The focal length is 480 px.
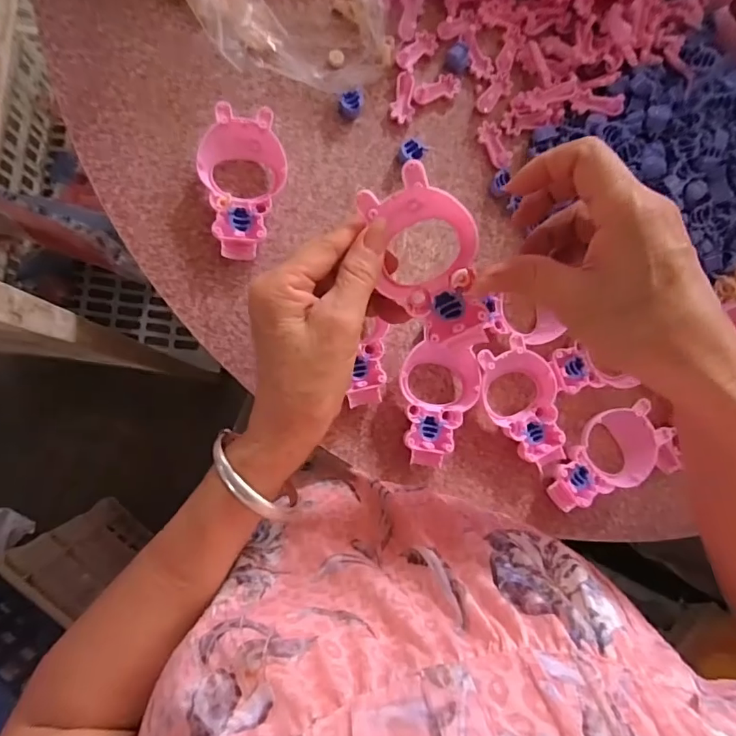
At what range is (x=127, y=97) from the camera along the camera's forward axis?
13.61 inches

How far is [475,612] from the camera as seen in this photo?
221 mm

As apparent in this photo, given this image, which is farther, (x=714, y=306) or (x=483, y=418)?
(x=483, y=418)

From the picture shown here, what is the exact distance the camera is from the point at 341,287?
242 millimetres

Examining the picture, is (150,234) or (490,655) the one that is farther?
(150,234)

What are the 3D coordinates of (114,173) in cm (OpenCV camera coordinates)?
(-18.1, -13.9, 34.3)

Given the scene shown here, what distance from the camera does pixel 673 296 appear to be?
0.684ft

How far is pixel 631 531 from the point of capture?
0.403 meters

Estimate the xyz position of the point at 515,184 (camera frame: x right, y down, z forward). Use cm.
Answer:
(7.7, -9.7, 25.5)

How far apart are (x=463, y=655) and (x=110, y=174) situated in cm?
37.0

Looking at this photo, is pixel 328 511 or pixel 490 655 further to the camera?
pixel 328 511

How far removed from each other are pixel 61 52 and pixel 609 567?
1.293 meters

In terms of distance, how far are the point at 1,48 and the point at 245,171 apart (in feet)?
0.488

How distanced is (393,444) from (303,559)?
0.355 feet

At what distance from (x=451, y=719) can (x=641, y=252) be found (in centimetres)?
20.1

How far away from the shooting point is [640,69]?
390mm

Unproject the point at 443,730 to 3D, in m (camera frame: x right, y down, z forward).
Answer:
(0.027, 0.129, 0.171)

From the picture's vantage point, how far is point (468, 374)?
1.193 feet

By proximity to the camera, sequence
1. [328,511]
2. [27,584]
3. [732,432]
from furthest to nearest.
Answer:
[27,584] > [328,511] > [732,432]

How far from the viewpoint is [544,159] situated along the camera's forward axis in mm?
240

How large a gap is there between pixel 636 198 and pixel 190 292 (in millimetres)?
281

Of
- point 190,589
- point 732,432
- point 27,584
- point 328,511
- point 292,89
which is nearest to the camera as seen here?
point 732,432

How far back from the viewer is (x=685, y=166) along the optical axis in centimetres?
38.0
